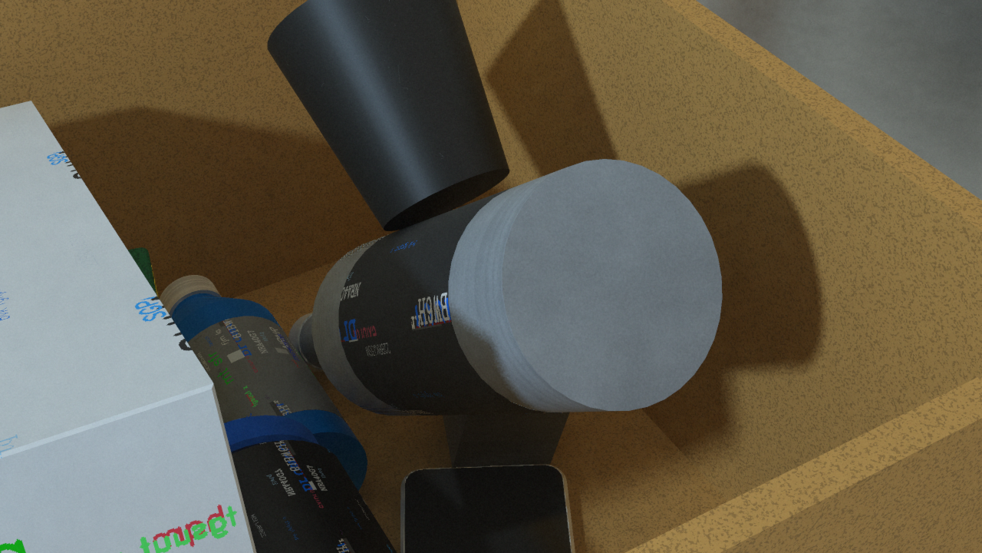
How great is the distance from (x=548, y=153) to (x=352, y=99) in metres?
0.180

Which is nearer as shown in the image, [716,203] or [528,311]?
[528,311]

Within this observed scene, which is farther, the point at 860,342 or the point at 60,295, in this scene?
the point at 860,342

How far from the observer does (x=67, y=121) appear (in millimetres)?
603

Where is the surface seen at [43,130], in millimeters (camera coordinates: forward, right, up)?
(509, -171, 56)

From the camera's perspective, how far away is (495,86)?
2.206ft

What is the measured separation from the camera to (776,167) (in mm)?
489

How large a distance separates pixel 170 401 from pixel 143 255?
26.7 centimetres

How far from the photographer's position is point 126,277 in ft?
1.183

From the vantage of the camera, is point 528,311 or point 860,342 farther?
point 860,342

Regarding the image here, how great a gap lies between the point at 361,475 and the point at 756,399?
0.576 ft

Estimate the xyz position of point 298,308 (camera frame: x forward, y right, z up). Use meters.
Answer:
(0.707, -0.103, -0.017)

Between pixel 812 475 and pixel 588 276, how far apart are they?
0.094m

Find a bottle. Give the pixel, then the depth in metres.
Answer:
(525, 302), 0.386 metres

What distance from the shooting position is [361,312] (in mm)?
495

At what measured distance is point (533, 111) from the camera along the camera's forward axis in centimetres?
64.6

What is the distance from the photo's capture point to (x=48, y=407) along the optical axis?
297 mm

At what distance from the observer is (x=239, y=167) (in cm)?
66.7
